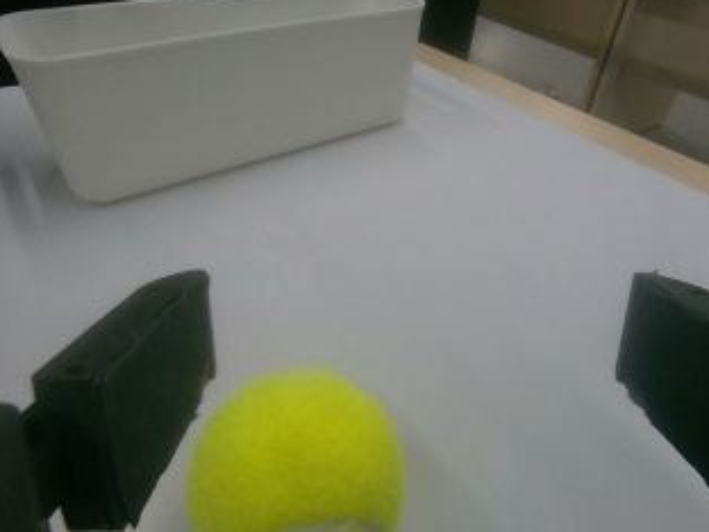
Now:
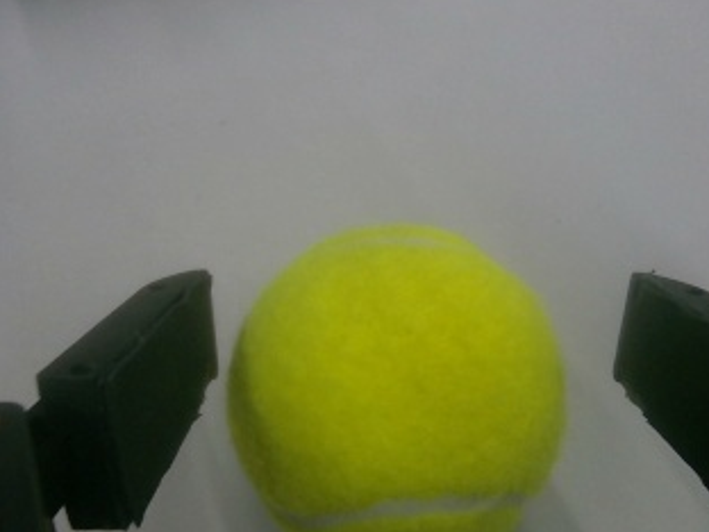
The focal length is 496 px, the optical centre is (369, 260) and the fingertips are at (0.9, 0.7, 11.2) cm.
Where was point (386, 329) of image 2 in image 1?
[278, 427]
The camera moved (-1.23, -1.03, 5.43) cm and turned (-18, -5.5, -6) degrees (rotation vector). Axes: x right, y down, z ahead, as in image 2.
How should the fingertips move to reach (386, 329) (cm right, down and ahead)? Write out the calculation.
In image 1: (278, 427)
Lens distortion: small
Without the rotation = (278, 427) rotated by (18, 5.5, 6) degrees = (322, 257)
Disparity in y = 257 - 329 = -72 px
Pixels from centre = 257 - 260 = -3 px
Depth = (focal length · move down - pixels from centre · move ahead) / disparity = (496 · (-1.03) - (-3) · 5.43) / (-72) = (-510.88 - (-16.29)) / (-72) = -494.59 / (-72) = 6.9 cm
Right of the camera = (x - centre x) · depth / focal length = (386 - 369) · 6.9 / 496 = 0.2 cm
Down from the camera = (y - centre y) · depth / focal length = (329 - 260) · 6.9 / 496 = 1.0 cm
From the fingertips = (right, down, depth) - fingertips = (0.2, 1.0, 6.9) - (0.9, 0.7, 11.2) = (-0.7, 0.3, -4.3) cm
If I closed now, would that point be between the fingertips? maybe
